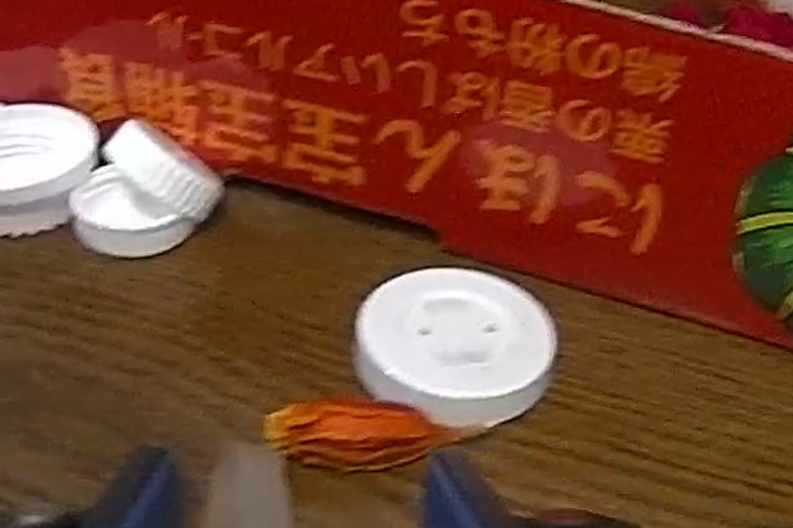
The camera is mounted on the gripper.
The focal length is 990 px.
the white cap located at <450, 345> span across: 4.1 cm
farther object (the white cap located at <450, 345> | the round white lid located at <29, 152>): the round white lid
